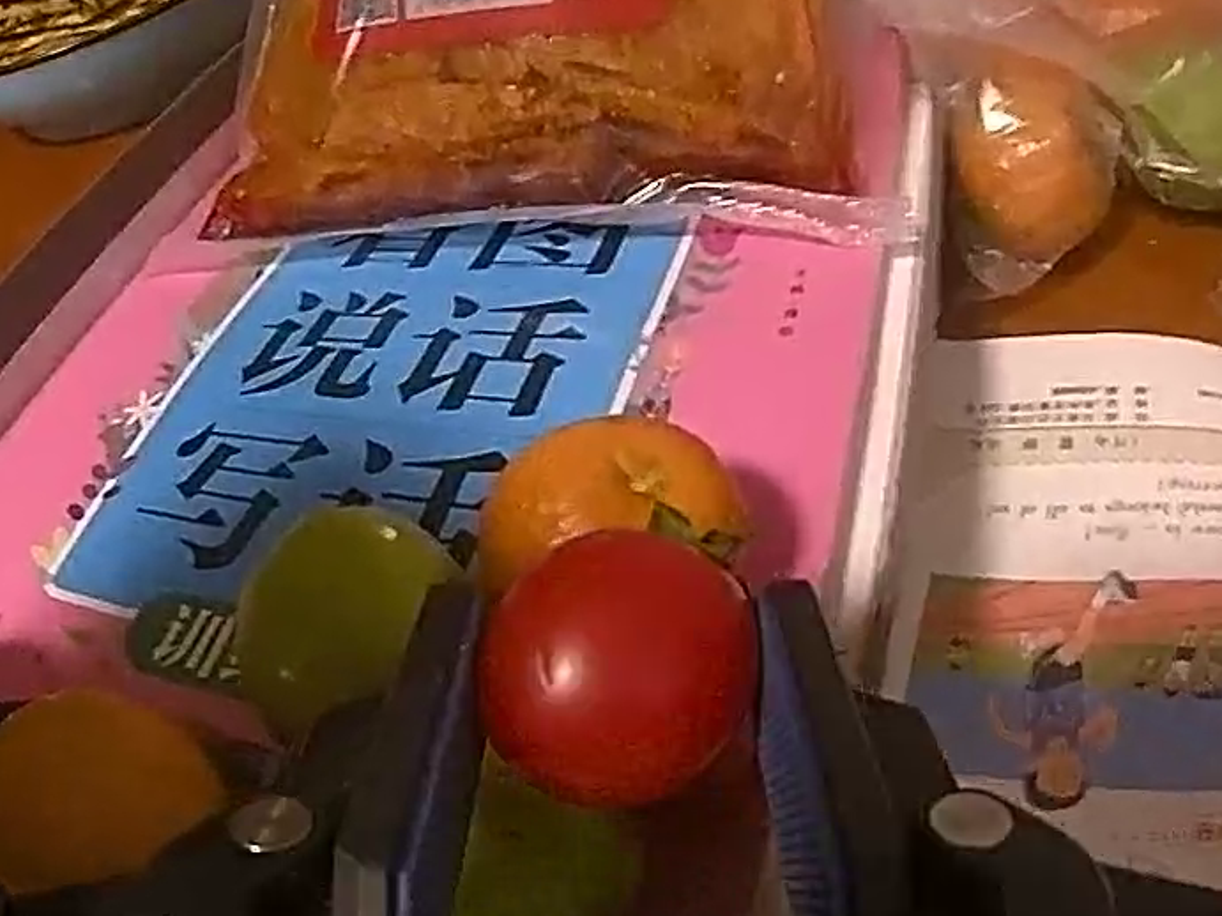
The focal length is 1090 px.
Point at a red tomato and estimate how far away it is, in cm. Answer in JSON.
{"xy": [621, 644], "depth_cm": 10.6}
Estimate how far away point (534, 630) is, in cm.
10.9
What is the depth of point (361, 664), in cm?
14.1
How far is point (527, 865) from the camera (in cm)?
11.7
